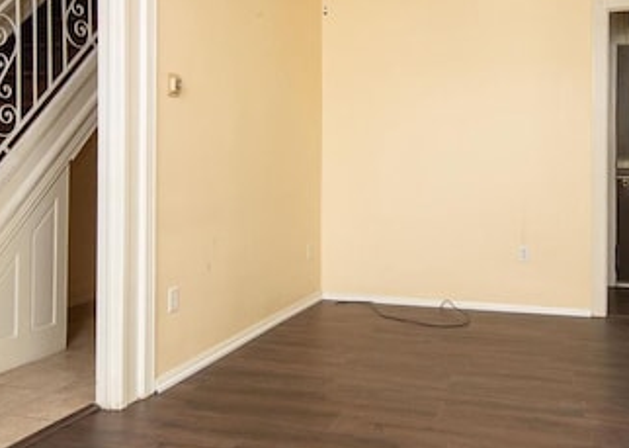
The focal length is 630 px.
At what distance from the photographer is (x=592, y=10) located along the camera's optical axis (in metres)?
4.05

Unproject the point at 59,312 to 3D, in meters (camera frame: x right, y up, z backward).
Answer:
(-1.44, -0.50, -3.87)

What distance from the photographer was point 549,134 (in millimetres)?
4252

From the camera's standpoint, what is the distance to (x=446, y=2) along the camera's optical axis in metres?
4.43

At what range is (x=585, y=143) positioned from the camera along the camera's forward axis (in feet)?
13.6

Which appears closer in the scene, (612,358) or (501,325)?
(612,358)

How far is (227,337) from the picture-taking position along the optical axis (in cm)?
372

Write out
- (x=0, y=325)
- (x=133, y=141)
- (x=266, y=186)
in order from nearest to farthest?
(x=133, y=141) → (x=0, y=325) → (x=266, y=186)

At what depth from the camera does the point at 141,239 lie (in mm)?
2980

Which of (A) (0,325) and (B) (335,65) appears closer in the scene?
(A) (0,325)

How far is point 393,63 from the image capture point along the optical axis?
4.65 meters

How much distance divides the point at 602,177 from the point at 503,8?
1372mm

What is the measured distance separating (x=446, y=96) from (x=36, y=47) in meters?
2.65

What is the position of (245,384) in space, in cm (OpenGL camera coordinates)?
(-32, -77, -319)

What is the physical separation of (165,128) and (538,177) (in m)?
2.59

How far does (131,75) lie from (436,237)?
8.46 feet

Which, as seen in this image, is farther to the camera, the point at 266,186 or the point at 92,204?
the point at 92,204

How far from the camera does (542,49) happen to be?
13.9 ft

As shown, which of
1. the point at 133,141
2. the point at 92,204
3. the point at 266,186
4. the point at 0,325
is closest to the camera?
the point at 133,141

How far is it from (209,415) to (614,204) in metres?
4.06

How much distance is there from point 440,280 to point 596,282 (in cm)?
110

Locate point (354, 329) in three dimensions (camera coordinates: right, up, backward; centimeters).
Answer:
(27, -67, -411)

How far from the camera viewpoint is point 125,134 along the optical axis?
9.31 ft
